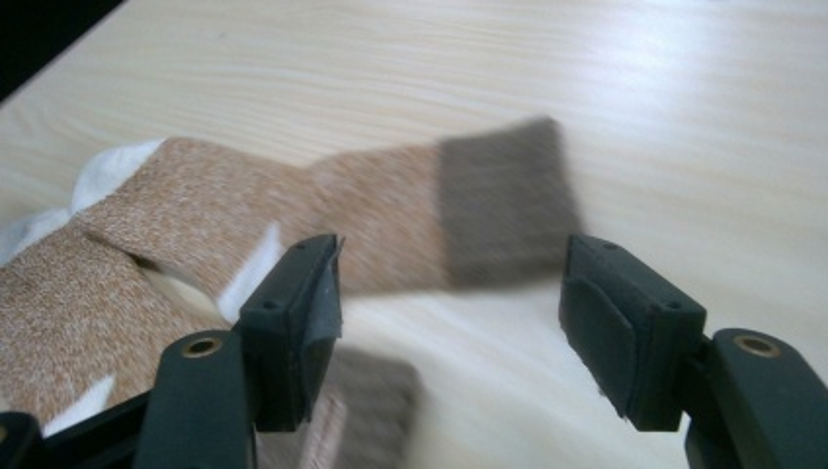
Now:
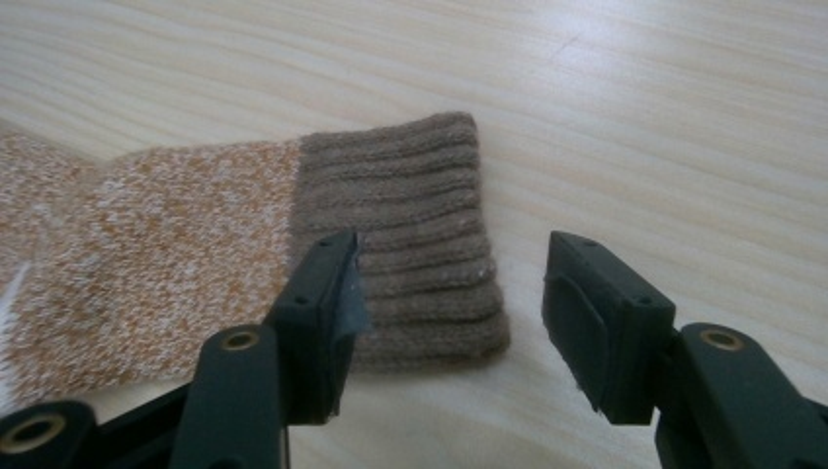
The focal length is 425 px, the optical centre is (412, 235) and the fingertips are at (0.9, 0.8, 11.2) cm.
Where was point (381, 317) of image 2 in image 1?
[509, 243]
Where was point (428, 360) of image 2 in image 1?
[539, 268]
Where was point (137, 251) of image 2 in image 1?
[342, 213]
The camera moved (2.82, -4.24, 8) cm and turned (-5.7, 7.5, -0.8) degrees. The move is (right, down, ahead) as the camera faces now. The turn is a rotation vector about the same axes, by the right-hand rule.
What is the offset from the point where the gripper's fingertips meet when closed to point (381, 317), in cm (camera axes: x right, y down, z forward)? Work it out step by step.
In image 1: (509, 243)
Lens distortion: small
With the camera's turn undone = (509, 243) rotated by (5.7, -7.5, 0.8) degrees = (452, 202)
Parallax in y = 202 − 317 = -115 px
Pixels from centre = 202 − 235 = -33 px
Depth = (focal length × move down − pixels from centre × move ahead) ÷ parallax = (425 × (-4.24) − (-33) × 8) ÷ (-115) = (-1802 − (-264)) ÷ (-115) = -1538 ÷ (-115) = 13.4 cm
Right of the camera = (x − centre x) × depth ÷ focal length = (381 − 412) × 13.4 ÷ 425 = -1.0 cm
Down from the camera = (y − centre y) × depth ÷ focal length = (317 − 235) × 13.4 ÷ 425 = 2.6 cm
Offset = (right, down, depth) − fingertips = (-1.0, 2.6, 13.4) − (0.9, 0.8, 11.2) = (-1.9, 1.8, 2.2) cm
Between the fingers? no
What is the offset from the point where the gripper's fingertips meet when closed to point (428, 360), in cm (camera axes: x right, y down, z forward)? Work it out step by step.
In image 1: (539, 268)
Lens distortion: small
With the camera's turn undone = (539, 268) rotated by (5.7, -7.5, 0.8) degrees = (480, 227)
Parallax in y = 227 − 360 = -133 px
Pixels from centre = 227 − 235 = -8 px
Depth = (focal length × move down − pixels from centre × move ahead) ÷ parallax = (425 × (-4.24) − (-8) × 8) ÷ (-133) = (-1802 − (-64)) ÷ (-133) = -1738 ÷ (-133) = 13.1 cm
Right of the camera = (x − centre x) × depth ÷ focal length = (428 − 412) × 13.1 ÷ 425 = 0.5 cm
Down from the camera = (y − centre y) × depth ÷ focal length = (360 − 235) × 13.1 ÷ 425 = 3.9 cm
Offset = (right, down, depth) − fingertips = (0.5, 3.9, 13.1) − (0.9, 0.8, 11.2) = (-0.4, 3.1, 1.9) cm
Between the fingers? no
